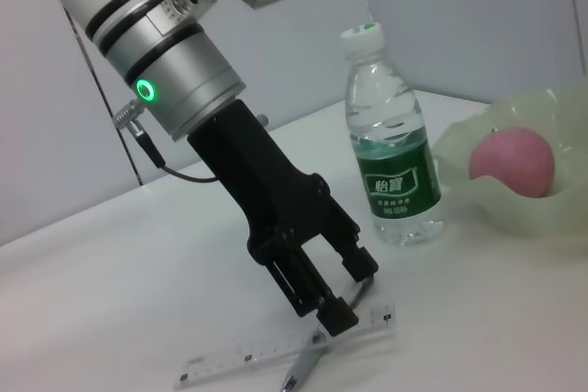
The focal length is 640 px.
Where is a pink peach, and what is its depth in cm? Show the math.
Location: (509, 162)
Opposite edges: (478, 145), (554, 171)
Span in pixels = sqrt((554 - 478)**2 + (171 - 145)**2) = 80 px
Physical span ~ 6.2 cm
Distance from the camera = focal length * physical span / span in pixels = 640 * 6.2 / 80 = 49.6 cm
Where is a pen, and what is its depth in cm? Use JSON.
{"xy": [313, 360], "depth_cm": 41.8}
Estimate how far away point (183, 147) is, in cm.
90.3
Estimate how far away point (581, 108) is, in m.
0.584
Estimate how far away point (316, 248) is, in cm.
56.9
